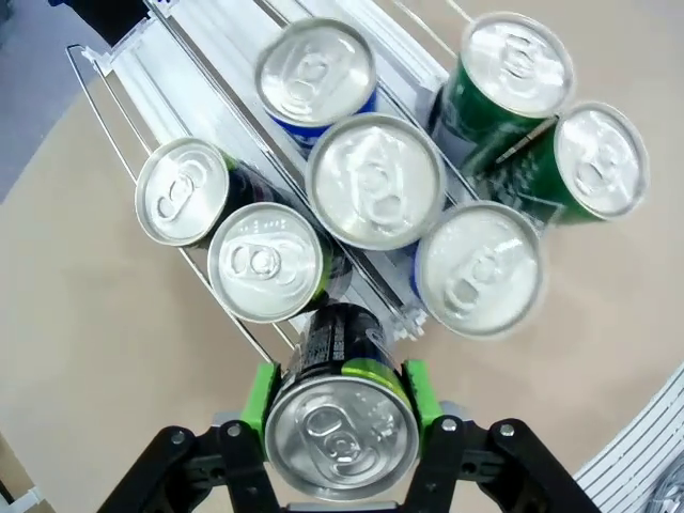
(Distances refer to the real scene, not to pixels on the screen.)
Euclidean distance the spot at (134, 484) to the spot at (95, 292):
29.1 centimeters.
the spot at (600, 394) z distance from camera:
27.0 centimeters.
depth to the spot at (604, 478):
26.9 centimeters.
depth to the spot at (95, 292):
30.5 centimeters.
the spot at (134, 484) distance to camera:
7.5 centimeters.
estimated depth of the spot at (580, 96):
26.5 centimeters.
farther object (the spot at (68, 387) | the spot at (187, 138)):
The spot at (68, 387).
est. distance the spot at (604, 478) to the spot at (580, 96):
35.7 centimeters.
